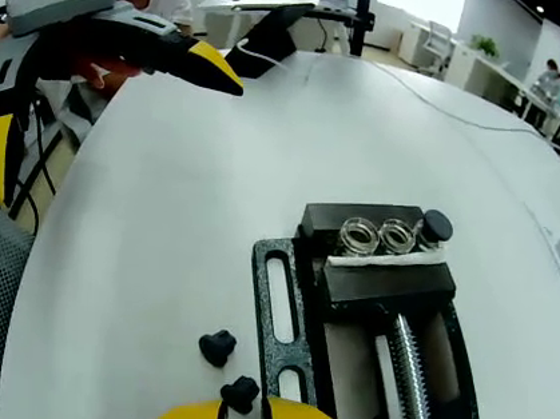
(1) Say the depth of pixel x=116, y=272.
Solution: 16.2 centimetres
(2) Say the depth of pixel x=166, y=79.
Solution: 39.6 centimetres
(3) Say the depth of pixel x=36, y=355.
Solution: 11.1 centimetres
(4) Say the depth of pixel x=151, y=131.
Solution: 28.2 centimetres
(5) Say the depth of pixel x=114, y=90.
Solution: 64.5 centimetres
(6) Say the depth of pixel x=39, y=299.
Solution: 13.8 centimetres
